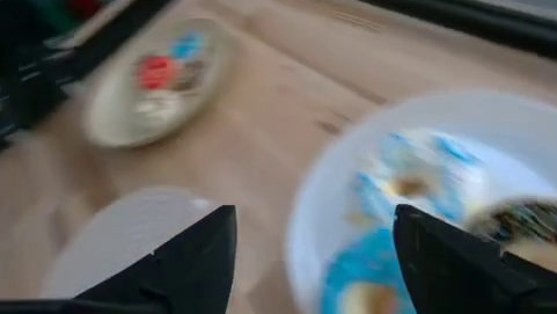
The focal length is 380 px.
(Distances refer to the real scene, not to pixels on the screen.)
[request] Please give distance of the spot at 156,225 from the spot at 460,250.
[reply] 30.5 centimetres
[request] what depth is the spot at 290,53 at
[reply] 40.4 centimetres
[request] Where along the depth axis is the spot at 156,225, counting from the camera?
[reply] 33.8 centimetres
